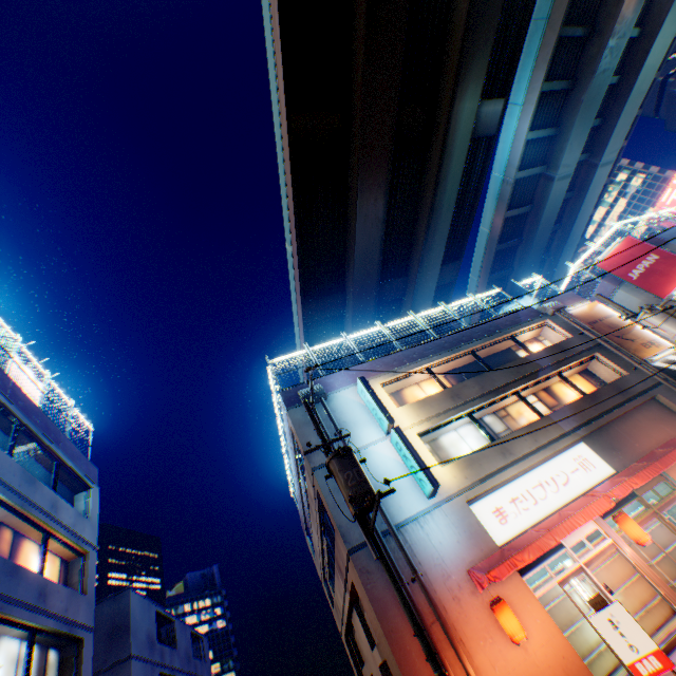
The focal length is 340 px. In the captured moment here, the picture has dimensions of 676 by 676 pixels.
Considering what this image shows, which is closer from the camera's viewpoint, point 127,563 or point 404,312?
point 404,312

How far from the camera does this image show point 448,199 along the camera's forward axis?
2748 centimetres

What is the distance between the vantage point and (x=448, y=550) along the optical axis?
10648 mm

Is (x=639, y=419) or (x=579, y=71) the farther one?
(x=579, y=71)

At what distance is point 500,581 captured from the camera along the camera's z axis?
10.1 metres

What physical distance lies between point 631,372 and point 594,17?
2558 cm

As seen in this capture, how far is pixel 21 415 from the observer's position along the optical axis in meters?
12.5

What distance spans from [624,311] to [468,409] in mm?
9161

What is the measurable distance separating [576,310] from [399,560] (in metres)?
17.5

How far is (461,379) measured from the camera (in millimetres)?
17312

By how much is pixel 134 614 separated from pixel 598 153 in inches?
1901

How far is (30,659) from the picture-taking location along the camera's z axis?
972 centimetres

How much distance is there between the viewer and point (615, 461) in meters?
13.3

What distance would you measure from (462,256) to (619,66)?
1834 centimetres

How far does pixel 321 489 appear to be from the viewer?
12.0 meters

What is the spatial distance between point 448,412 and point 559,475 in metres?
4.48

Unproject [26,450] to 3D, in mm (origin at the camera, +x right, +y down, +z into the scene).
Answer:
(-12252, 4431, 13312)

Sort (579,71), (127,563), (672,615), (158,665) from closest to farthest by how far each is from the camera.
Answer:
(672,615) < (158,665) < (579,71) < (127,563)

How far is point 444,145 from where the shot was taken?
2431cm

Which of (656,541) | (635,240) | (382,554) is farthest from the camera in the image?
(635,240)

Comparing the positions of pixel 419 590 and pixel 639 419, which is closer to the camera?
pixel 419 590

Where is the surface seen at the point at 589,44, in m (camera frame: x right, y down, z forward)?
(18.25, -21.23, 24.48)

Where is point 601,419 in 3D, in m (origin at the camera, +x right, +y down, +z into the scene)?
(11.18, 3.47, 14.34)
